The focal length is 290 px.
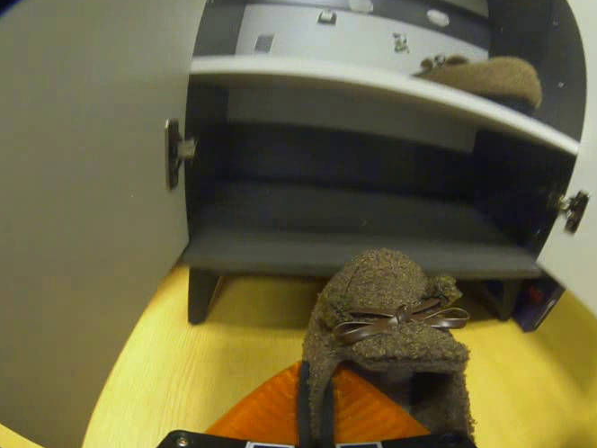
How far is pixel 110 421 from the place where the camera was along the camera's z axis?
171 millimetres

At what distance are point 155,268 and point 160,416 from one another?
17.3 centimetres

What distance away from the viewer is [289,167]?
51.0cm

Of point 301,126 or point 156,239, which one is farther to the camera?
point 301,126

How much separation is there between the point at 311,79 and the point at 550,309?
478 mm

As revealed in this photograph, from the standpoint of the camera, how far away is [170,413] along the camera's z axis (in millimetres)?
201

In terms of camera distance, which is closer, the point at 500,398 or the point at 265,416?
the point at 265,416

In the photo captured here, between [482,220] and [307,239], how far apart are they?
329 millimetres

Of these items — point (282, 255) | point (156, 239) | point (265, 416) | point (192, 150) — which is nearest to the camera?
point (265, 416)

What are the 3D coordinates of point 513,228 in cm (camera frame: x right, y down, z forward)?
(33.9, 0.0, 36.1)

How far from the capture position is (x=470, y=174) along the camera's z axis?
1.649ft

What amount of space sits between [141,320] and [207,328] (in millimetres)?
95

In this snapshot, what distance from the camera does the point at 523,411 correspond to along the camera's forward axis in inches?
7.37

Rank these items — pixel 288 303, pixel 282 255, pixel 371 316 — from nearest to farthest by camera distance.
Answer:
pixel 371 316 → pixel 282 255 → pixel 288 303

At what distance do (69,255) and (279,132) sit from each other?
436 millimetres

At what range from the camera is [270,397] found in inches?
3.90

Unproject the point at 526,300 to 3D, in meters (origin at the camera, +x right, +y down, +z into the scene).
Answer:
(0.355, 0.129, 0.328)

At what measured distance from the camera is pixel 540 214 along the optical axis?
298 millimetres

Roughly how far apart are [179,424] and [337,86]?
40.4cm

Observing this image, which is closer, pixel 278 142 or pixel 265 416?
pixel 265 416

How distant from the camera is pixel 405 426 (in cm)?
7.1

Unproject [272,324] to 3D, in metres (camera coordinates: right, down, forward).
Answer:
(-0.034, 0.144, 0.343)

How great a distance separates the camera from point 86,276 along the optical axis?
0.115 meters
